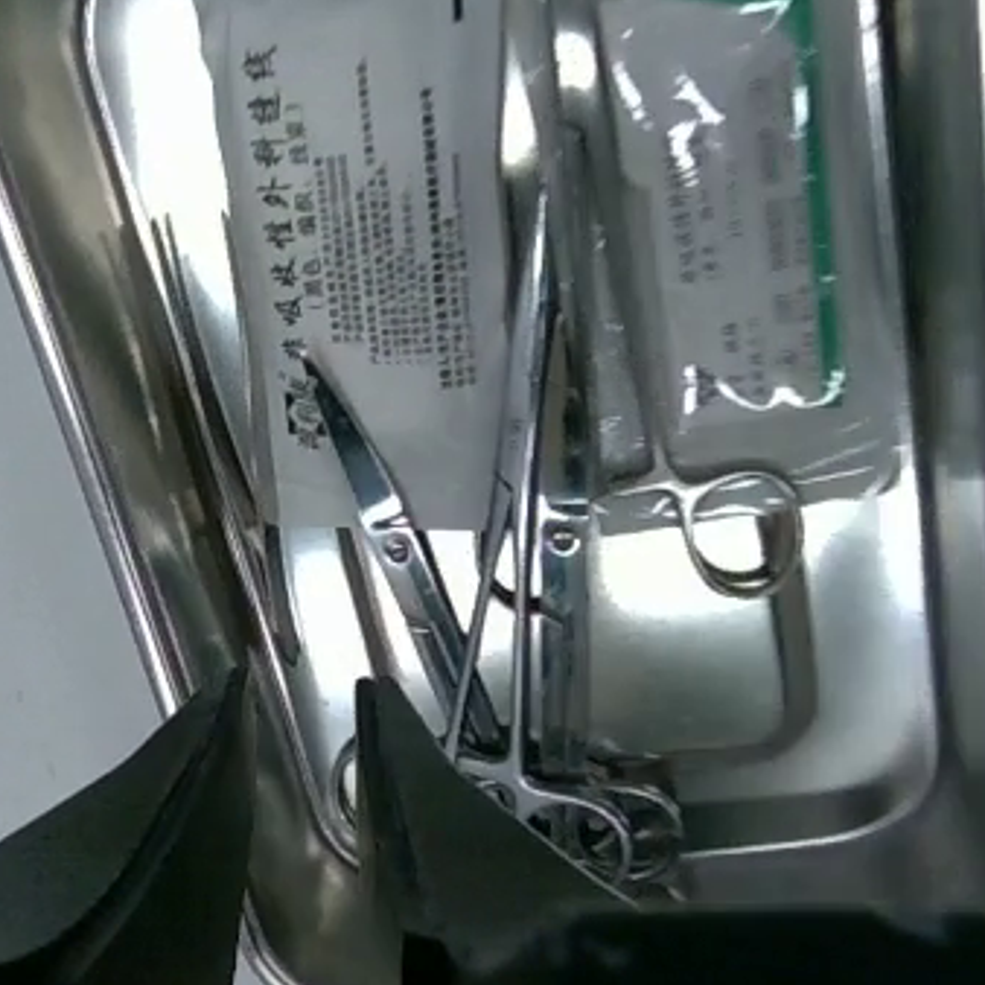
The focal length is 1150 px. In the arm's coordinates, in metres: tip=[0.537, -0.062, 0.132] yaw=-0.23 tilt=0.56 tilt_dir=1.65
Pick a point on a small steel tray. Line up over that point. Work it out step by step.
Small steel tray: pixel (849, 727)
Where the gripper would land: (416, 488)
Offset right in the picture ≈ 0.093 m
Offset up in the picture ≈ -0.048 m
Picture right, in the arm's axes = (cos(yaw), sin(yaw)) = (cos(-0.23), sin(-0.23)) = (0.974, -0.228)
Picture up, in the arm's axes = (-sin(yaw), cos(yaw)) = (0.228, 0.974)
Move = offset right * picture right + offset up * picture up = 0.093 * (0.974, -0.228) + (-0.048) * (0.228, 0.974) = (0.080, -0.068) m
New position = tip + move = (0.537, -0.062) + (0.080, -0.068) = (0.617, -0.130) m
Length of the move = sqrt(0.080^2 + (-0.068)^2) = 0.105 m
Already lined up (within 0.02 m)? 0.105 >= 0.02, so no
